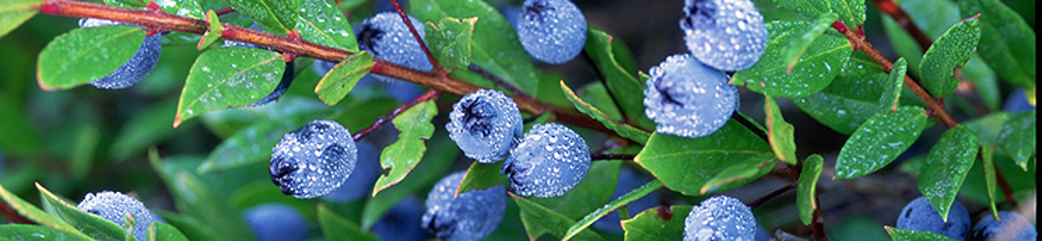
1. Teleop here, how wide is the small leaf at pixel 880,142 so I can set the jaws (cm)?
0.6 cm
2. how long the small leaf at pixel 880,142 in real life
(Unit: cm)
1.3 cm
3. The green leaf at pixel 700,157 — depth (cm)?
11.7 cm
